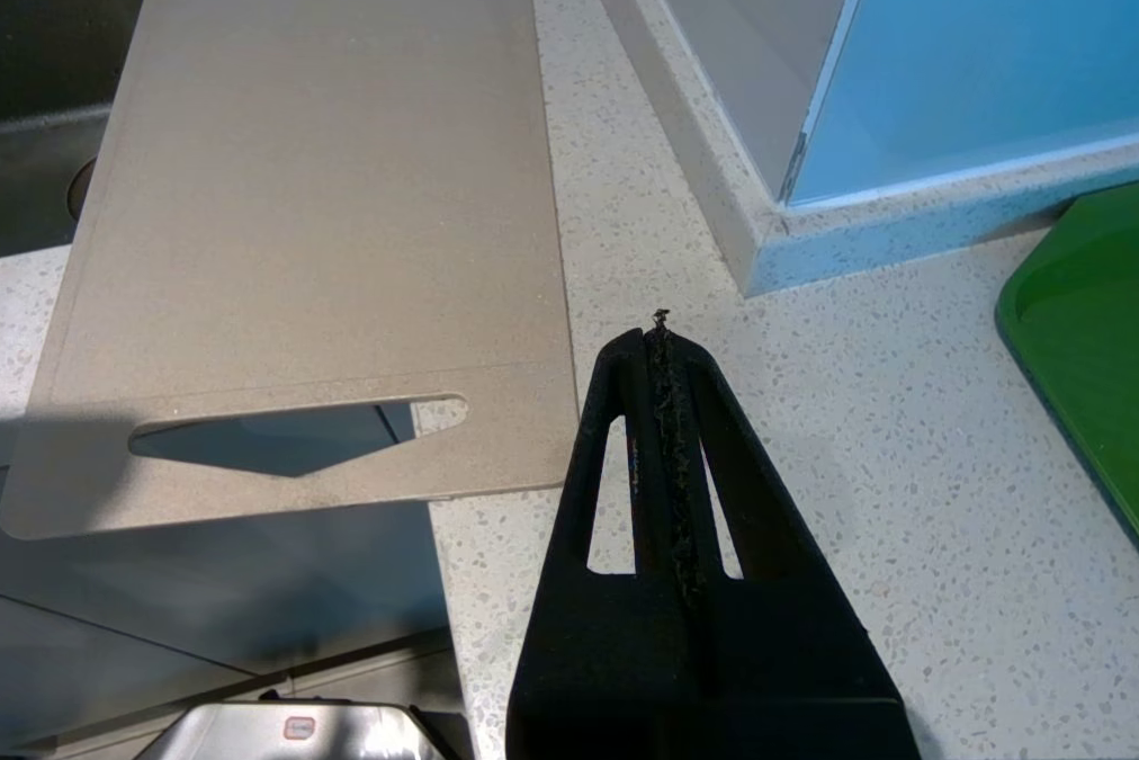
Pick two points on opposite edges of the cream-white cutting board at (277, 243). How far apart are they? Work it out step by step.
True size: about 25.5 cm
Edge pixels: (67, 264), (556, 217)
Size in pixels = sqrt((556 - 67)^2 + (264 - 217)^2) = 491 px
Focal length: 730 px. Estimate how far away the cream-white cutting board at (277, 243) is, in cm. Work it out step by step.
Distance from the camera = focal length * true size / size in pixels = 730 * 25.5 / 491 = 37.9 cm
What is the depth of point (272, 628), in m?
0.818
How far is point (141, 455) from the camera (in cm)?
33.5
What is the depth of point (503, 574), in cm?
30.4
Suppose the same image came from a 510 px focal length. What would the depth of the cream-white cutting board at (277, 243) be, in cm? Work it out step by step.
Distance from the camera = focal length * true size / size in pixels = 510 * 25.5 / 491 = 26.5 cm
